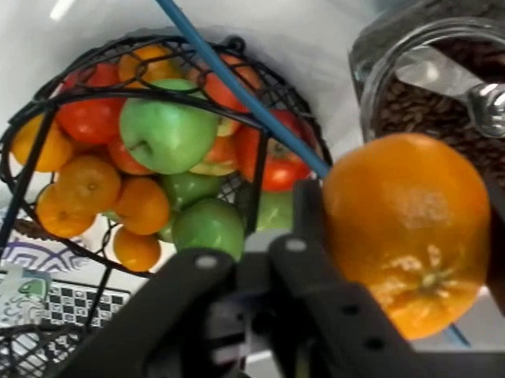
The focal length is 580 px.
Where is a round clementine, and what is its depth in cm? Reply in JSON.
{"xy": [408, 214], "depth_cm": 14.3}
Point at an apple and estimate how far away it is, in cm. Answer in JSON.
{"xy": [167, 131], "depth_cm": 42.1}
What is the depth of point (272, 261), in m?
0.121
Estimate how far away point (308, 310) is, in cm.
9.7
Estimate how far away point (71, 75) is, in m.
0.480
